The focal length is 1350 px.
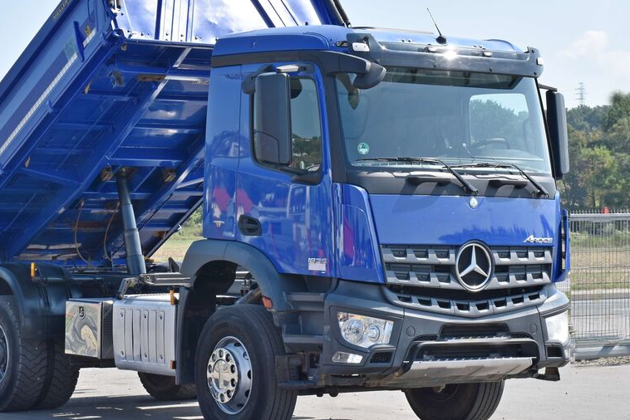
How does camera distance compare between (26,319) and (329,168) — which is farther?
(26,319)

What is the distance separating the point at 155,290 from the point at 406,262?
3.13 m

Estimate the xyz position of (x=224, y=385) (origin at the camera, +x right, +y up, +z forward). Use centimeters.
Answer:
(-69, -135, 1039)

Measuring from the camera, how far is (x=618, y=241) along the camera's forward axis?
1731 cm

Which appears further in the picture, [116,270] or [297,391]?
[116,270]

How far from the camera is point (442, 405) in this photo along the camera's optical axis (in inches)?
460

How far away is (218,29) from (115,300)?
2.59 metres

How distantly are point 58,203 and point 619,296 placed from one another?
7689 millimetres

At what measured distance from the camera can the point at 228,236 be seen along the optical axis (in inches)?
418

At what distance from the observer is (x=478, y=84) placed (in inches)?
412

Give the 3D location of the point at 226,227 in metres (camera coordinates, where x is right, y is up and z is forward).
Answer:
(-0.70, -0.13, 10.64)

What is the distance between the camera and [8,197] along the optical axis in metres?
12.9

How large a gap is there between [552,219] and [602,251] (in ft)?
22.6

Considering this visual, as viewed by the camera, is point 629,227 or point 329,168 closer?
point 329,168

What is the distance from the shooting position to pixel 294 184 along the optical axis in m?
9.94

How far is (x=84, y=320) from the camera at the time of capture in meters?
12.1

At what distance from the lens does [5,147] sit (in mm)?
12313

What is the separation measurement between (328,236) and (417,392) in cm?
265

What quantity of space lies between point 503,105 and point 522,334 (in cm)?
179

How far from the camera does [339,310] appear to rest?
9609mm

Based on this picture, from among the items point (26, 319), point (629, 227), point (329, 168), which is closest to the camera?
point (329, 168)

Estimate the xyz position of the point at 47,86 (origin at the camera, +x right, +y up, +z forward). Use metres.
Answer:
(-2.34, 1.08, 11.71)

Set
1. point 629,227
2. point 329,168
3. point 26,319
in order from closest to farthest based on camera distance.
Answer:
1. point 329,168
2. point 26,319
3. point 629,227
